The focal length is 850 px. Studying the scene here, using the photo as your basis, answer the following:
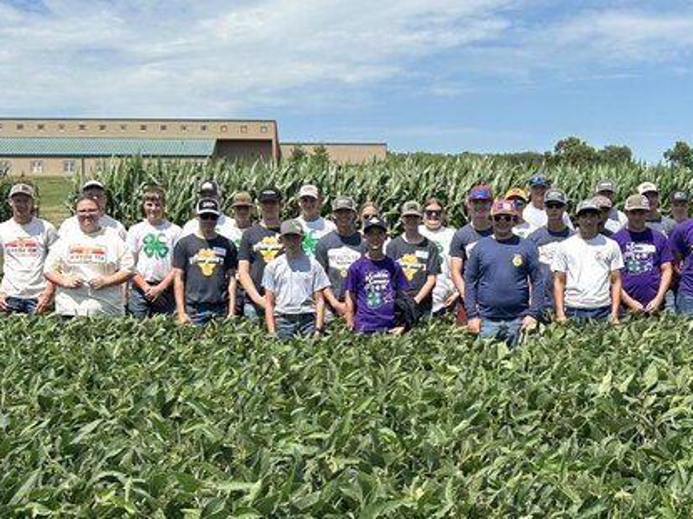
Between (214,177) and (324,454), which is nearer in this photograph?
(324,454)

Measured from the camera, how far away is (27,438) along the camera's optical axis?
3.08 meters

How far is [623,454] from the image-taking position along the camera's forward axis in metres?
2.91

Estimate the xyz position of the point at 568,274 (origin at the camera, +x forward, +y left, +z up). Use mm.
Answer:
(6788, -1817, -123)

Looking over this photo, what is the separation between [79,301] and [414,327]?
2.95 meters

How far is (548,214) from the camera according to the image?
23.3 feet

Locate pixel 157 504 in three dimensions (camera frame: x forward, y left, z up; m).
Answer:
(2.50, 0.54, -0.71)

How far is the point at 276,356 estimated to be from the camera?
4.55 m

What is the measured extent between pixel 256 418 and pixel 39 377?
1254mm

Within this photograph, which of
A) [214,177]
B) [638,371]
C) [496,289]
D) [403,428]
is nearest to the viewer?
[403,428]

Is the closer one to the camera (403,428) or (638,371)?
(403,428)

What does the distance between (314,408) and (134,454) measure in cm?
86

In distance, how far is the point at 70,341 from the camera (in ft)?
16.9

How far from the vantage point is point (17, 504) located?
2.52 m

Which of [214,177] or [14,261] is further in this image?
[214,177]

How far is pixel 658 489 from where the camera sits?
8.22 ft

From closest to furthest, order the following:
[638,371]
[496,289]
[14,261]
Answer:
[638,371], [496,289], [14,261]

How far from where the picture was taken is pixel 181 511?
2.51m

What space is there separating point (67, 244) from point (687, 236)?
5322 millimetres

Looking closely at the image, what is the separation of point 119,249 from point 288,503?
5179 mm

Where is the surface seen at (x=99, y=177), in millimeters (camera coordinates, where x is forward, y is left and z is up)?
(13119, 3684, 1228)

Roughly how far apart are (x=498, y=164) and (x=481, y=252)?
8923 millimetres

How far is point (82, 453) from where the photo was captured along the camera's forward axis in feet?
9.94
